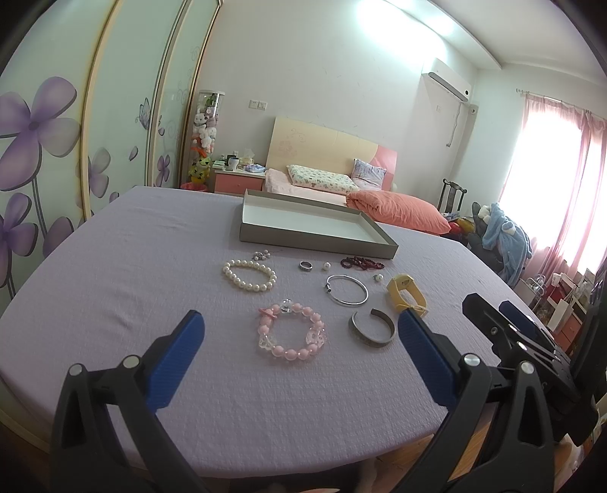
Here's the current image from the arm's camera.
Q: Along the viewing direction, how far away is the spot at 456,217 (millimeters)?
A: 2380 millimeters
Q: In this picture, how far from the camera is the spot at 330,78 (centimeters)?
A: 198.3 centimeters
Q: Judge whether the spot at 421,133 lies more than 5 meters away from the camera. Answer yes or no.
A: No
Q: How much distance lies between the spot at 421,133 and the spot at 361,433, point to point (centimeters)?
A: 322.5 centimeters
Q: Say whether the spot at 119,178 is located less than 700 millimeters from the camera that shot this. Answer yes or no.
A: No
